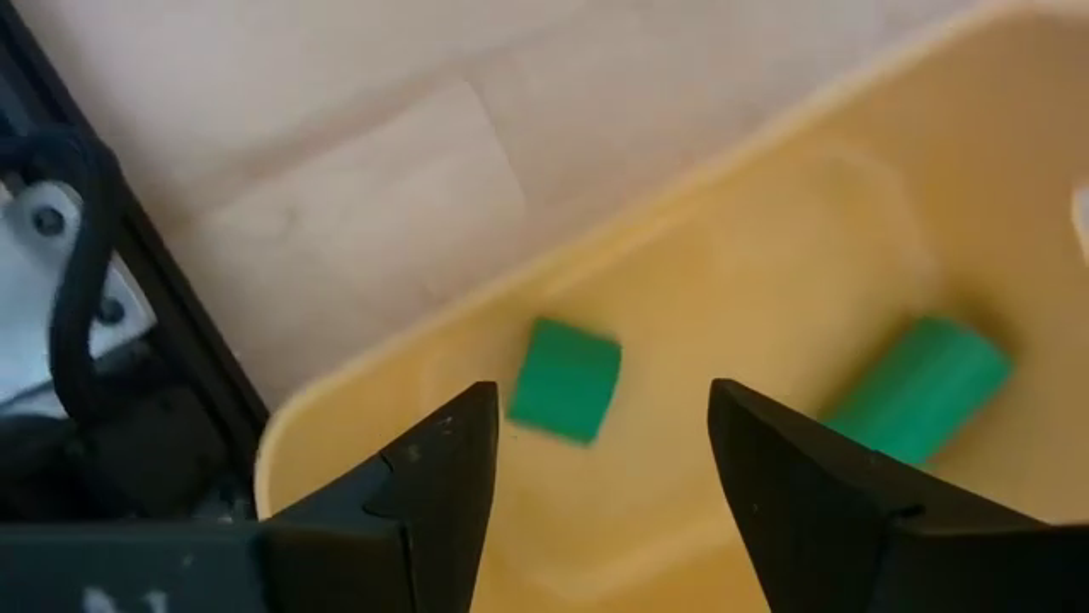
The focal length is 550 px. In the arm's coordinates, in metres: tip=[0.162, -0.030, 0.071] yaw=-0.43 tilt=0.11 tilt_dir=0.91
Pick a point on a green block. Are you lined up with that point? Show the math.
Green block: at (569, 373)
Going straight down, the gripper lands at: (573, 311)
Gap right in the image ≈ -0.002 m
Gap up in the image ≈ -0.016 m
Image right, in the arm's axes = (cos(yaw), sin(yaw)) = (cos(-0.43), sin(-0.43)) = (0.909, -0.417)
Image up, in the arm's axes = (-sin(yaw), cos(yaw)) = (0.417, 0.909)
Move = gap right · image right + gap up · image up = -0.002 · (0.909, -0.417) + (-0.016) · (0.417, 0.909) = (-0.008, -0.014) m
Goal = tip + move = (0.162, -0.030) + (-0.008, -0.014) = (0.154, -0.044) m
Distance to move = √((-0.008)² + (-0.014)²) = 0.016 m
Lined up (within 0.02 m)? 0.016 < 0.02, so yes
